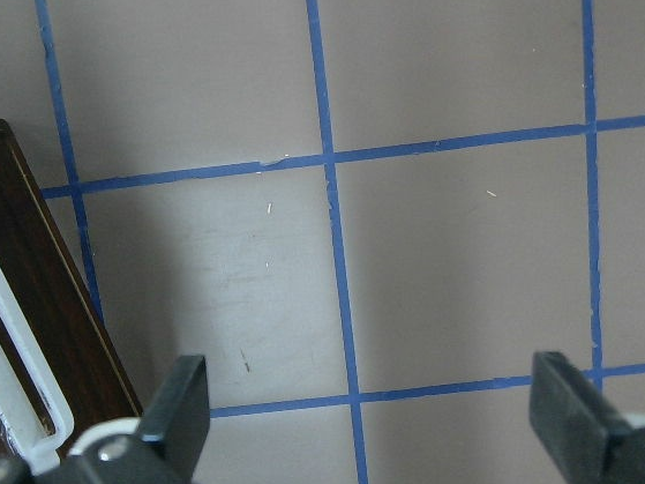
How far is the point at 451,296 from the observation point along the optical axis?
511mm

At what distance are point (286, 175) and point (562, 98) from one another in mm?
255

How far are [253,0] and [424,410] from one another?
1.356 ft

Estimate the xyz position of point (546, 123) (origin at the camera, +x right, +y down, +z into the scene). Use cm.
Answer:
(20.0, -10.6, 47.9)

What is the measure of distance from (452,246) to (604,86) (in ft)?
0.635

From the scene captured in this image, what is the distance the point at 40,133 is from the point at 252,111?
19.2cm

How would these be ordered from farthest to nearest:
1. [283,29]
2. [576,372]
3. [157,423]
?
[283,29] > [576,372] > [157,423]

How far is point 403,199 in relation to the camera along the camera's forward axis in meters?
0.495

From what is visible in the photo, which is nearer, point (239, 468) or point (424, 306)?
point (424, 306)

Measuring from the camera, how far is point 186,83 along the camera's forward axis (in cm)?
48.0

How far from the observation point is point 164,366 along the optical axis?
52.9 cm

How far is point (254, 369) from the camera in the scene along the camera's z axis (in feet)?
1.734

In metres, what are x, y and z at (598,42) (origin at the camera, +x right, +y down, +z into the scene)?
(0.241, -0.175, 0.465)

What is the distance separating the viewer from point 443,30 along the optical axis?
0.467m

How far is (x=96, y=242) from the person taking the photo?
0.507 metres

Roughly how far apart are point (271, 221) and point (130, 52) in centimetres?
19.3

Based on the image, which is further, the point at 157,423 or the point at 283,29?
the point at 283,29

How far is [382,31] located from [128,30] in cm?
22.2

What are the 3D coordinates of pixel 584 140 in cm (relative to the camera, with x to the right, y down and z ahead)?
(23.6, -9.1, 48.1)

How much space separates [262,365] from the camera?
0.528 metres

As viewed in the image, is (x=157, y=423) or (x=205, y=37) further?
(x=205, y=37)

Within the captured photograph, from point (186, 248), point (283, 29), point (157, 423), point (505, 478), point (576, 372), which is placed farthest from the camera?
point (505, 478)

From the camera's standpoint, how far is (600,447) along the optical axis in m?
0.108
